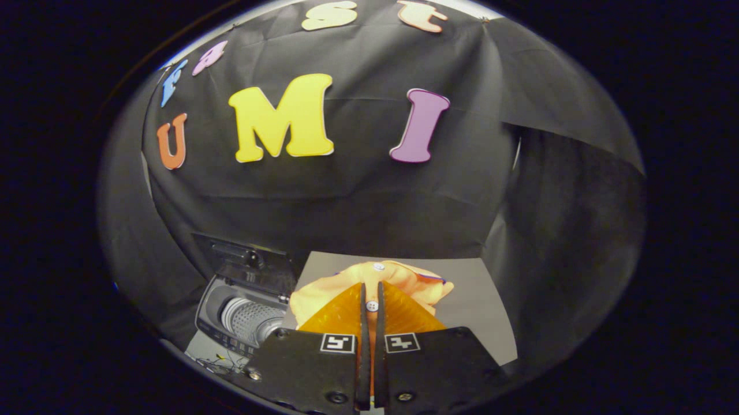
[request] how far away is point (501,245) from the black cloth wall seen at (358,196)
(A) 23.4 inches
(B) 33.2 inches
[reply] (A)
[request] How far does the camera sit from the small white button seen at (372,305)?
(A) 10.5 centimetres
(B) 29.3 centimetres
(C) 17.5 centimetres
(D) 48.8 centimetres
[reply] (A)
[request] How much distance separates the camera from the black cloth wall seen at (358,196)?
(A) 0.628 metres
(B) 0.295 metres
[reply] (A)
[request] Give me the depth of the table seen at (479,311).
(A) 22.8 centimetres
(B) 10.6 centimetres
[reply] (A)
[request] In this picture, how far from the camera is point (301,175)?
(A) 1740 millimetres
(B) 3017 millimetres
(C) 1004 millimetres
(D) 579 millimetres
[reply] (D)
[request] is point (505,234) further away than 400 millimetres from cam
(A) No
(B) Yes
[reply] (B)
